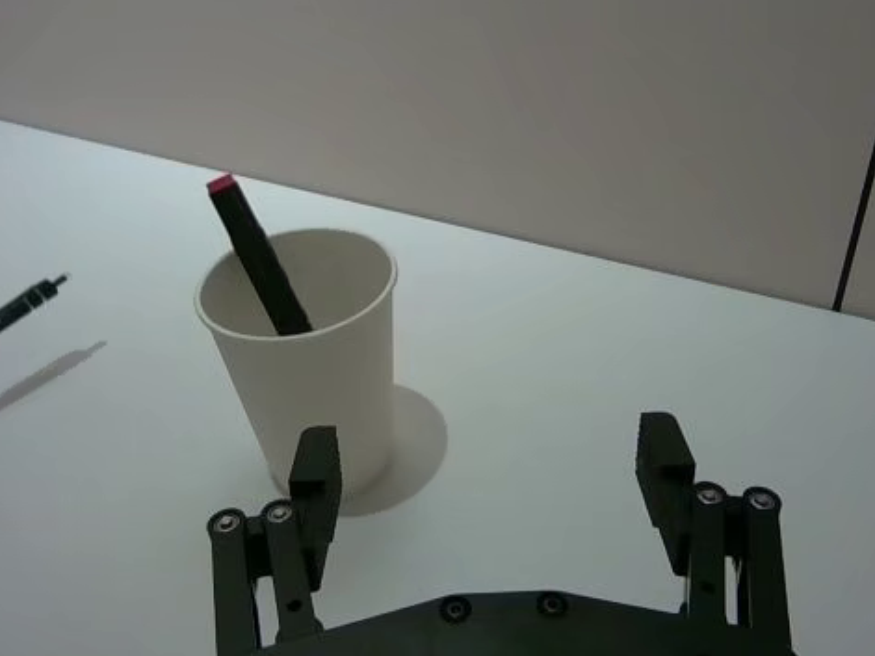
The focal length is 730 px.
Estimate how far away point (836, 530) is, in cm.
34.4
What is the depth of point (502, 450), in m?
0.39
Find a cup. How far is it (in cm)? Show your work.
Location: (331, 374)
Edge pixels: (223, 359), (392, 363)
Size in the image = sqrt((392 - 223)^2 + (363 - 359)^2) = 169 px
Real size: about 7.5 cm
Depth = focal length * real size / size in the image = 730 * 7.5 / 169 = 32.4 cm
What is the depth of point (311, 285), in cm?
36.6
